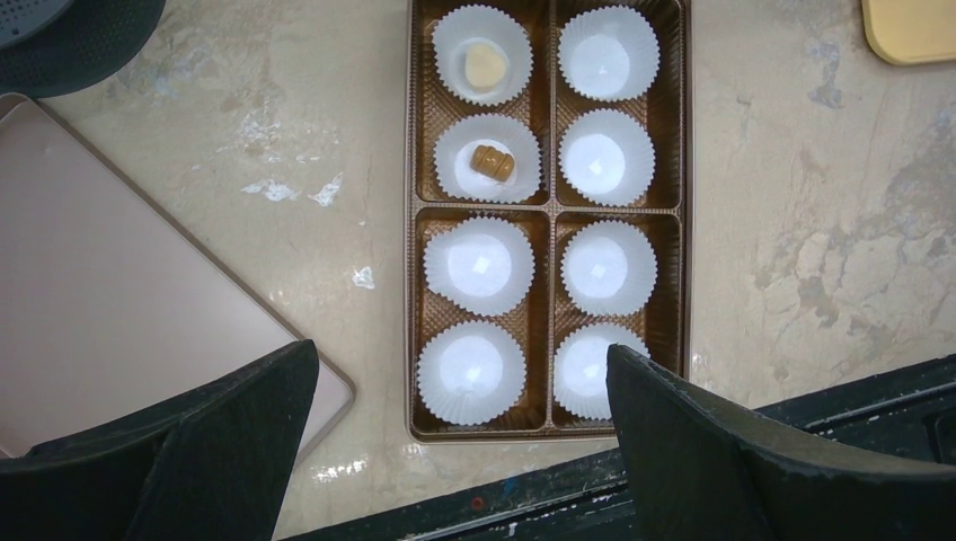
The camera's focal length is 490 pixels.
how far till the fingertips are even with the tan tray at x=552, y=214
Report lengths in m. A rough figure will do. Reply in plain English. 0.17 metres.
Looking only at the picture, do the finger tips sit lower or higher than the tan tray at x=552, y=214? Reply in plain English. In the picture, the finger tips appear lower than the tan tray at x=552, y=214.
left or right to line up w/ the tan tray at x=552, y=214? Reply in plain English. Easy: right.
